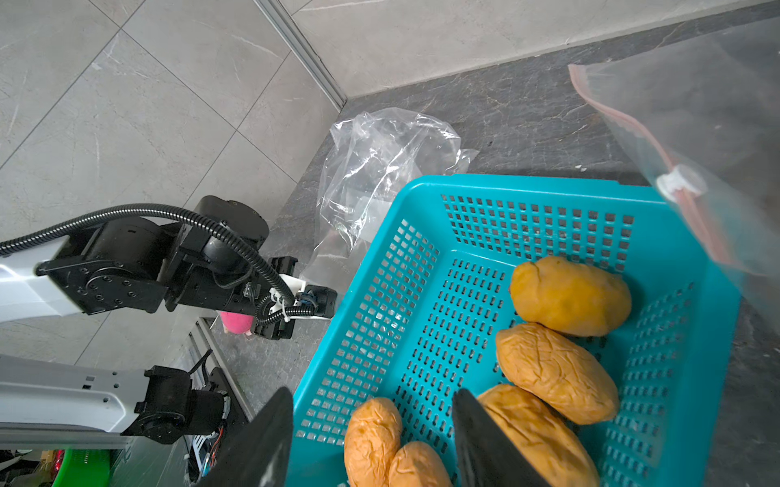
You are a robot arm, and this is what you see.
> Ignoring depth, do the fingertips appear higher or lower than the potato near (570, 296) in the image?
lower
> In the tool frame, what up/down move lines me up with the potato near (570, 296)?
down: 0.046 m
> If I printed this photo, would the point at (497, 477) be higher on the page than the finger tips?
nope
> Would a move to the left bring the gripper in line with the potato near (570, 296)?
nope
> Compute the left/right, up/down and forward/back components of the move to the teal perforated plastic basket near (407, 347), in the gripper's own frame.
right: 0.038 m, then down: 0.175 m, then forward: 0.192 m
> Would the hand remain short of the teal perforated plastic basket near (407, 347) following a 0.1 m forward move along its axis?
yep
